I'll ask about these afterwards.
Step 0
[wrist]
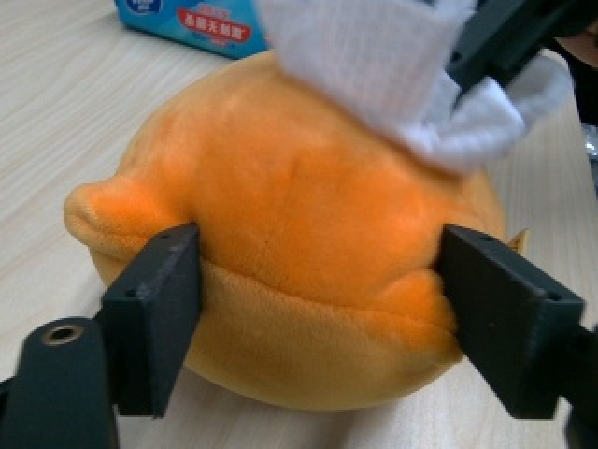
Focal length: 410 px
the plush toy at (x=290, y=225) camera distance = 85 millimetres
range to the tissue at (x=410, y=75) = 97 millimetres
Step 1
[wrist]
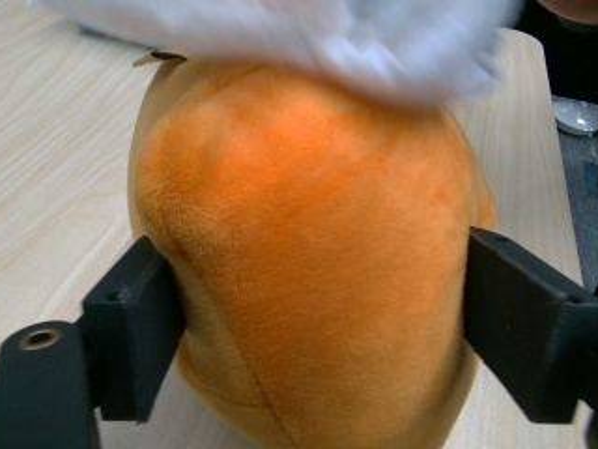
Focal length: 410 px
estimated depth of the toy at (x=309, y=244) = 68 millimetres
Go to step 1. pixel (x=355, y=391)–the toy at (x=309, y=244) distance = 29 millimetres
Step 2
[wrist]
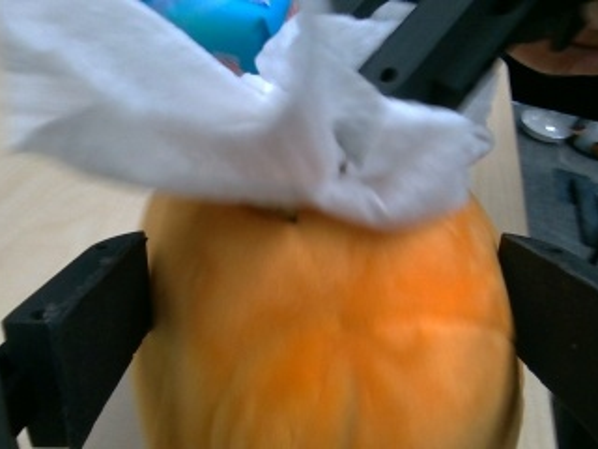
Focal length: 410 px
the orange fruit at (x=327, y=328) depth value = 67 millimetres
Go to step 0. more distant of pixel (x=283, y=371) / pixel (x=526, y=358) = pixel (x=283, y=371)
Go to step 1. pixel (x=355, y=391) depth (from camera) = 74 millimetres
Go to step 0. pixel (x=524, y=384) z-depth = 72 millimetres
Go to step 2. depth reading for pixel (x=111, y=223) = 207 millimetres
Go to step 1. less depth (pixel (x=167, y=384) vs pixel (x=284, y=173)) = pixel (x=284, y=173)
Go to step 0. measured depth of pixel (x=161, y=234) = 89 millimetres
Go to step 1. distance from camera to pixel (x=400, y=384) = 76 millimetres
